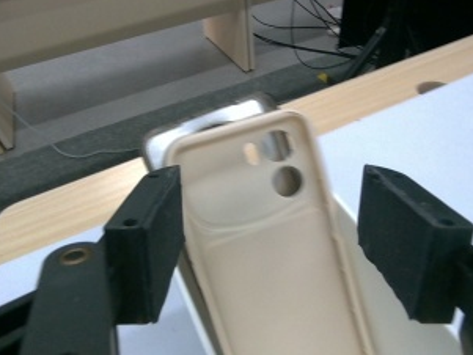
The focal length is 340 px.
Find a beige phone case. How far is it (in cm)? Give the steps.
Position in the image: (269, 264)
Edge pixels: (192, 268), (335, 228)
Size in the image = √((335 − 192)² + (268 − 228)²) = 148 px
True size ≈ 8.2 cm
Distance = focal length × true size ÷ size in the image = 340 × 8.2 ÷ 148 = 18.8 cm
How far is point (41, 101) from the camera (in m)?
1.754
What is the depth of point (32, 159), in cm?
143.3
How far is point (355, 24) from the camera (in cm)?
148.0
